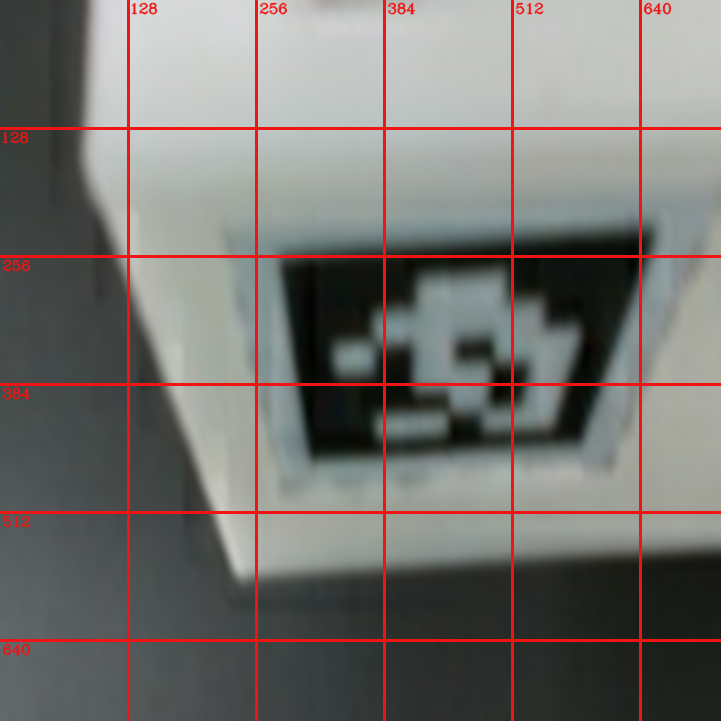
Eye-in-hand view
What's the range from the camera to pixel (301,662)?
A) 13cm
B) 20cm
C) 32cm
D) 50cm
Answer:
A) 13cm
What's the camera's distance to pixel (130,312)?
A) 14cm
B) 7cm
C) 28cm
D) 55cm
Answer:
A) 14cm
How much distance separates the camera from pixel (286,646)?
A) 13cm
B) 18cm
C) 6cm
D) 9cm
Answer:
A) 13cm
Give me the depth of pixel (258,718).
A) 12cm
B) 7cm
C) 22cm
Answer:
A) 12cm
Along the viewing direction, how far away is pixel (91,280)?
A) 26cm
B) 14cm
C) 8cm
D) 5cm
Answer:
B) 14cm
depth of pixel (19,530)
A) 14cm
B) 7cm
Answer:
A) 14cm
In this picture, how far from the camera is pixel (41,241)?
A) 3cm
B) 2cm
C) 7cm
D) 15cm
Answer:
D) 15cm
